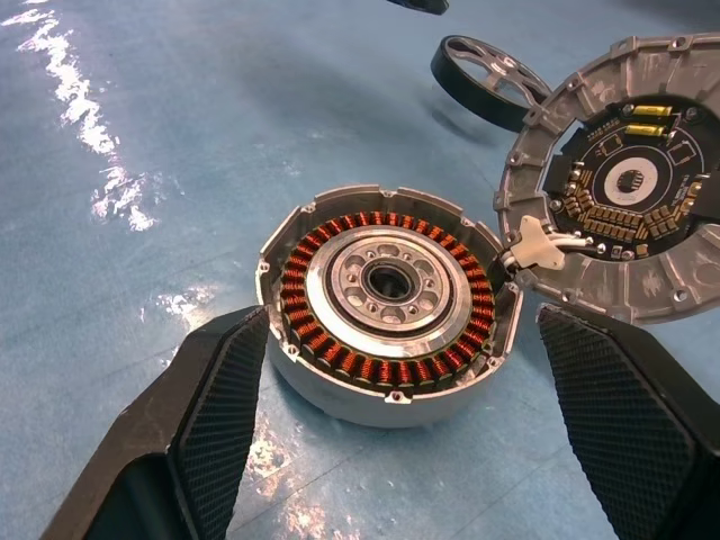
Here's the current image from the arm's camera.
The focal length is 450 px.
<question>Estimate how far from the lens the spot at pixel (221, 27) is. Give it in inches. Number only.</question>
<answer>13.4</answer>
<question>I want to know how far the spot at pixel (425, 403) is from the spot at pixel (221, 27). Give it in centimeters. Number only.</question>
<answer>33.0</answer>
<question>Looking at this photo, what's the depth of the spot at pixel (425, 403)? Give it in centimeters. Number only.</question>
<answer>13.9</answer>
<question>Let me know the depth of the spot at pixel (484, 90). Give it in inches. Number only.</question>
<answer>10.8</answer>
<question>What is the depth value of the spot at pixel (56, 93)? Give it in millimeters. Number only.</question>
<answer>265</answer>
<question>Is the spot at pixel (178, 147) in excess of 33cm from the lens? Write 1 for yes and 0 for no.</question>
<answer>0</answer>
